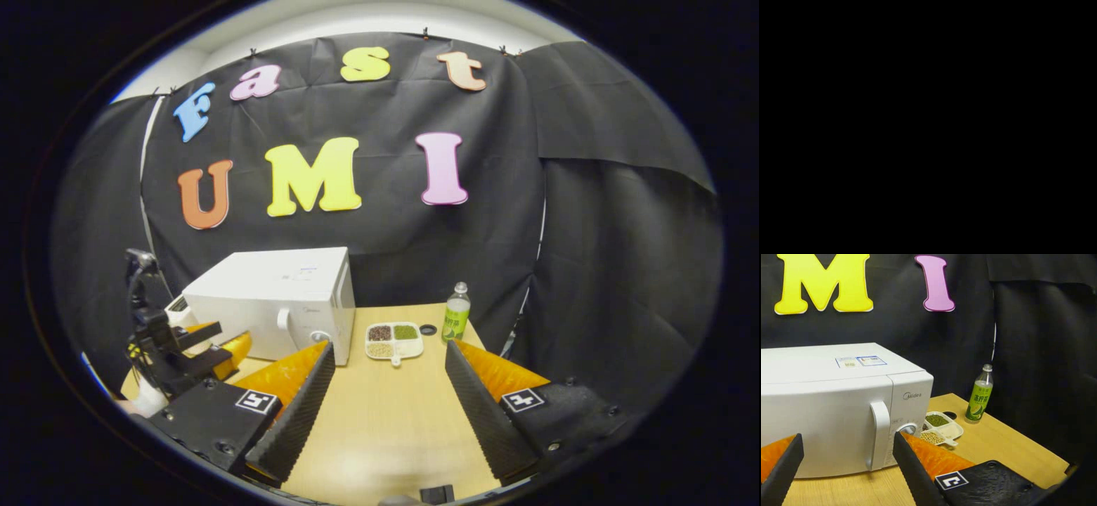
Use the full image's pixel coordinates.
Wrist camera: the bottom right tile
- How far off is the white vertical door handle seen at (880, 434) from whoever took this picture?
a: 23.8 cm b: 34.0 cm c: 16.6 cm
- a
- Quick one: the point at (786, 478) nearer the lens than the microwave oven seen at (808, 407)?
a: Yes b: No
- a
- Tell me the distance from the viewpoint to the point at (827, 336).
a: 32.7 cm b: 50.3 cm
- b
- the depth at the green-labelled plastic bottle seen at (979, 402)?
a: 53.8 cm b: 26.4 cm
- a
- Work out whether the point at (969, 352) or the point at (896, 254) is the more distant one.
a: the point at (896, 254) b: the point at (969, 352)
- b
- Taking 43 cm as the threshold, is the point at (873, 333) beyond it from the camera?
a: No b: Yes
- b
- Distance of the point at (915, 394) from the lens?
a: 48.4 cm b: 27.2 cm
- b
